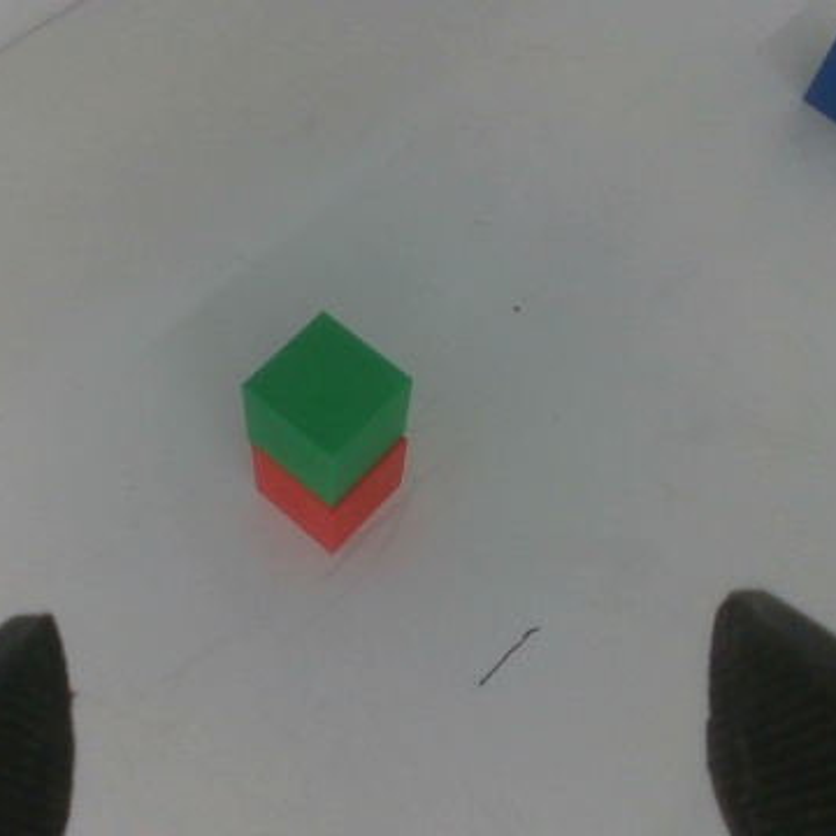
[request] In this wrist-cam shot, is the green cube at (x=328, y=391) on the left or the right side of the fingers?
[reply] left
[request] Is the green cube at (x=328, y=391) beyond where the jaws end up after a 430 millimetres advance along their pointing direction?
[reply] No
